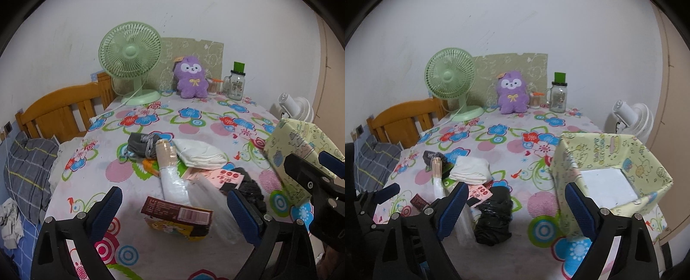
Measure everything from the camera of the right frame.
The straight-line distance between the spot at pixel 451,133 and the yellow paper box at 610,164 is 511 mm.
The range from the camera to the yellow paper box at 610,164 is 243 mm.
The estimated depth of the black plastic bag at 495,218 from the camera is 168 mm.
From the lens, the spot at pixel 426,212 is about 63 mm away.
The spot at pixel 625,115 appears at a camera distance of 537 mm.
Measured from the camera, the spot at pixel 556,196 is 228 mm away.
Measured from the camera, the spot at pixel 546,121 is 499 mm away.
